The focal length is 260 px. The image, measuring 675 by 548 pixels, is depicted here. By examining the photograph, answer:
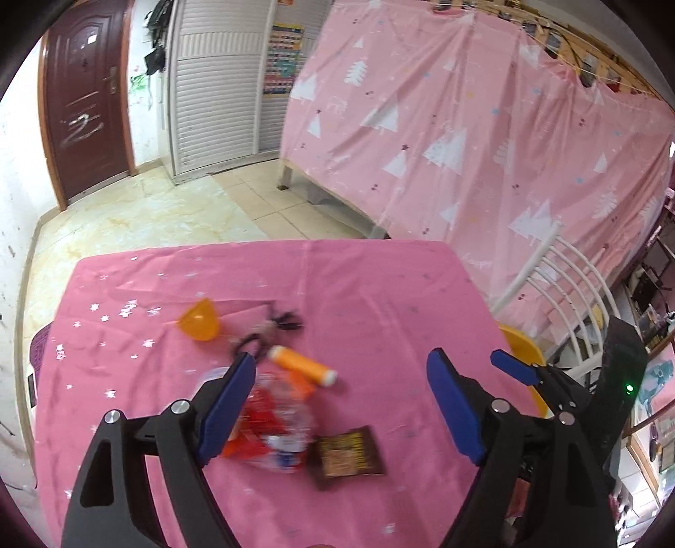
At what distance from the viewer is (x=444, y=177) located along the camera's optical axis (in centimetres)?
101.6

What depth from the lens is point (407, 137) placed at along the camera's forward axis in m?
1.056

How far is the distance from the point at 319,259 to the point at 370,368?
14.7 cm

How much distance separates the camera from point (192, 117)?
1.371 metres

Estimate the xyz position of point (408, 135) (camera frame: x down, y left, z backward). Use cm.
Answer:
(-72.3, -32.7, -105.0)

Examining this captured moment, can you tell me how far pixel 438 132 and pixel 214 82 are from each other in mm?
1597

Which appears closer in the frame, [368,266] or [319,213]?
[368,266]

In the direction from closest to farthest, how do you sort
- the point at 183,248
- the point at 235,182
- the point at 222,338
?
the point at 222,338, the point at 183,248, the point at 235,182

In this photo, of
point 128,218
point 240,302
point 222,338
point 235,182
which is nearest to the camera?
point 222,338

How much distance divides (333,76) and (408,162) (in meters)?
0.700

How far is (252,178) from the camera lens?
6.153ft

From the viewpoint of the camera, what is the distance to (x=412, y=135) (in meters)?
1.037

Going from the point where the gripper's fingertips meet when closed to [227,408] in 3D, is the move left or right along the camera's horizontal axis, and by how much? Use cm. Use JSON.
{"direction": "left", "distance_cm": 3.9}

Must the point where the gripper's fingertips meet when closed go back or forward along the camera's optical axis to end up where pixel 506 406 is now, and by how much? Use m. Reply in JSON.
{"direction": "back", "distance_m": 0.065}

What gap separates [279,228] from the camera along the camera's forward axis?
151.2 centimetres

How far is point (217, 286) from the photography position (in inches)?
10.22

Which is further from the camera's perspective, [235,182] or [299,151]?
[235,182]

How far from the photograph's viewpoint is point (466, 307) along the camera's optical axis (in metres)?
0.313

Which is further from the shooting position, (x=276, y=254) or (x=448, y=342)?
(x=276, y=254)

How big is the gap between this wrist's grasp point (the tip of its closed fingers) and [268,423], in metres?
0.068

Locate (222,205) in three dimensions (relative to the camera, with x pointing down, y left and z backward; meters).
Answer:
(-0.560, 0.800, -1.579)

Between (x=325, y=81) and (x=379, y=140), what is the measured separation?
0.538 m

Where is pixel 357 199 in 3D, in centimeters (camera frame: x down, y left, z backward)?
(-47.5, -10.1, -134.3)

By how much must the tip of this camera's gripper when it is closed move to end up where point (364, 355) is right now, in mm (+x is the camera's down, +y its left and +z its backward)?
(31, -24, -112)

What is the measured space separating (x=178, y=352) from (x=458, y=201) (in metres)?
1.119

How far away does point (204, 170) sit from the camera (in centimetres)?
177.2

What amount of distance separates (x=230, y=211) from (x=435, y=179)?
4.108 ft
